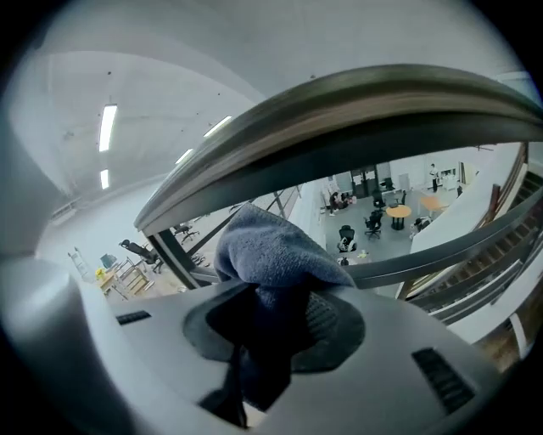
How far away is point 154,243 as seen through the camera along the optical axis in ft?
1.312

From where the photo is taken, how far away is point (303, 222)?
6.180 ft

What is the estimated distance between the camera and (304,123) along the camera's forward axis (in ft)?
0.400

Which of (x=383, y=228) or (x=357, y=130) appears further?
(x=383, y=228)

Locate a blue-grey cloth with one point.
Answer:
[271,251]

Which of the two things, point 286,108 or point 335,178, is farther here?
point 335,178

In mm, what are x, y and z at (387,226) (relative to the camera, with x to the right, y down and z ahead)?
(5075, 578, 4521)

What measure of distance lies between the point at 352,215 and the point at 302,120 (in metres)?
7.710

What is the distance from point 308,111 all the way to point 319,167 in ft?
0.212

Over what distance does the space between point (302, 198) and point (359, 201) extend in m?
6.682

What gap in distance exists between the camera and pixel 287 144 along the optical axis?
0.447 ft

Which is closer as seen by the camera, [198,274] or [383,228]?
[198,274]

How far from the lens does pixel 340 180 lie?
25.036 ft

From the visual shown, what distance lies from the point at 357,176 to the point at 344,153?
9.134 m

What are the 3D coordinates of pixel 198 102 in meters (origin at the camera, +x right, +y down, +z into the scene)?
(-2.376, -3.571, 3.020)

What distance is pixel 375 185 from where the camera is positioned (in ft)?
22.573

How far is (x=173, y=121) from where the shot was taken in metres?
3.258

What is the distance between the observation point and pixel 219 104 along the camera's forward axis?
363.4cm
